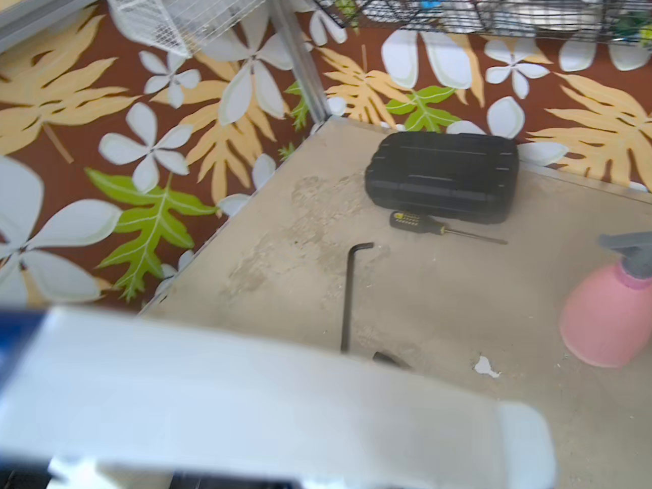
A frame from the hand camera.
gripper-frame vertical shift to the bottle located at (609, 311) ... down: 0.134 meters
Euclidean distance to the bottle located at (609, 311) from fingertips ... 0.336 meters
